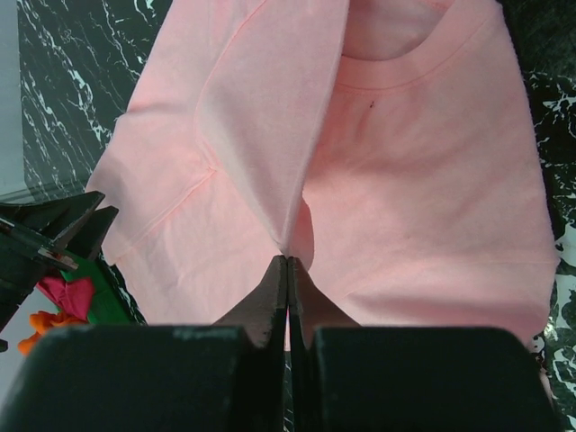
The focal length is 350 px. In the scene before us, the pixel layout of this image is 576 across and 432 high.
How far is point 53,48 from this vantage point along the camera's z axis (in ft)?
1.556

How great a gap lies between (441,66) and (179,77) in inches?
8.94

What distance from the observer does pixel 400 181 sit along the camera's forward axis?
207 mm

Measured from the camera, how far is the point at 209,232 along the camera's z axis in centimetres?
36.9

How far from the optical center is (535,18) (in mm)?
146

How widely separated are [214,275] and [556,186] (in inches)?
12.65

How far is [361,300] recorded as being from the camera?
0.259 m

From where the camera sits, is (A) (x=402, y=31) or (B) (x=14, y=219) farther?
(B) (x=14, y=219)

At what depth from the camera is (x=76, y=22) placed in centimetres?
40.8

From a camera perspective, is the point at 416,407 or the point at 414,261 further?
the point at 414,261

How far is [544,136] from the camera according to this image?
6.21 inches

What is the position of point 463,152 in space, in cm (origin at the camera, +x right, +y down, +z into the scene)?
(8.7, -3.4, 17.8)

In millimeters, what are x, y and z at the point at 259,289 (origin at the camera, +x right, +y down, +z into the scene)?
(-10, 21, 107)

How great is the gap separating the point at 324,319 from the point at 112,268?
0.646 metres

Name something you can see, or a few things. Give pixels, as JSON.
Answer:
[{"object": "pink t-shirt", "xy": [297, 162]}]

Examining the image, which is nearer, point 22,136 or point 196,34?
point 196,34

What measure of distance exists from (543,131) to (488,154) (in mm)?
23

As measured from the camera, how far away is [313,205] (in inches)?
10.25
